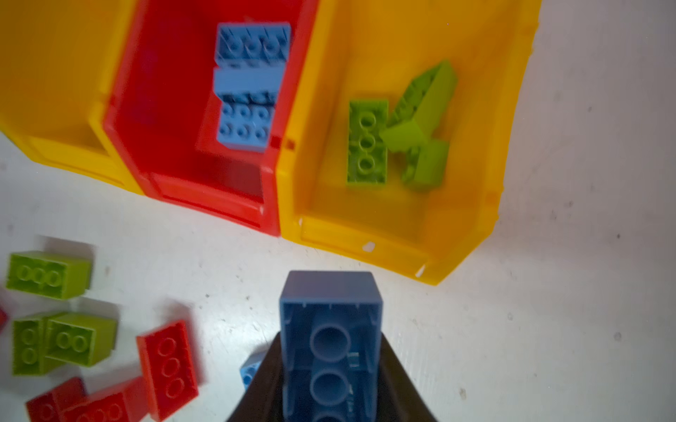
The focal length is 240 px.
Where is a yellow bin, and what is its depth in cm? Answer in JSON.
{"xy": [320, 220], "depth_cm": 16.5}
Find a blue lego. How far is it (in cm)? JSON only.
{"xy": [329, 302], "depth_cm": 7.1}
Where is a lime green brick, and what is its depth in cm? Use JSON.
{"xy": [81, 334], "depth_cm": 21.3}
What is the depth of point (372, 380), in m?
0.074
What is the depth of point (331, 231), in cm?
16.6
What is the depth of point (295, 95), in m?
0.140
